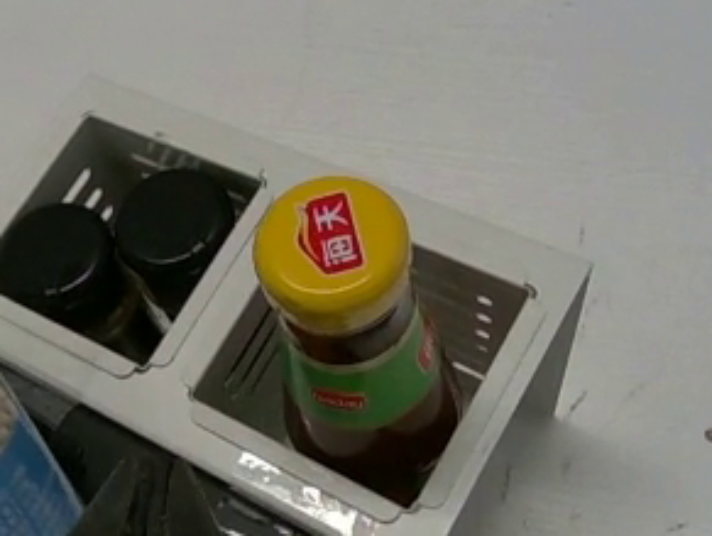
Where along the depth axis is point [683, 182], counting from the camera?
A) 74.1 centimetres
B) 45.5 centimetres
B)
closest to cam between point [422, 45] and point [436, 282]?
A) point [422, 45]
B) point [436, 282]
B)
Distance between point [622, 3] and point [683, 182] please
A) 10.5 centimetres
B) 5.1 centimetres
A)
what is distance of point [196, 263] to the camera
A) 10.5 centimetres
B) 18.0 centimetres
C) 30.7 centimetres
C)
From the viewpoint of this shot, is point [608, 184] under 60 centimetres away?
A) Yes
B) No
A)
How far is it from point [79, 326] over to point [196, 263]?
A) 4.6 centimetres
B) 7.9 centimetres
A)
Let me know the depth of point [79, 326].
A) 31.0 centimetres
B) 7.0 centimetres
C) 11.6 centimetres
D) 18.9 centimetres
A)
In three-dimensional space, how far apart are point [422, 45] and point [608, 184]?
A) 17.5 centimetres
B) 12.0 centimetres
C) 8.2 centimetres
D) 25.7 centimetres
B)
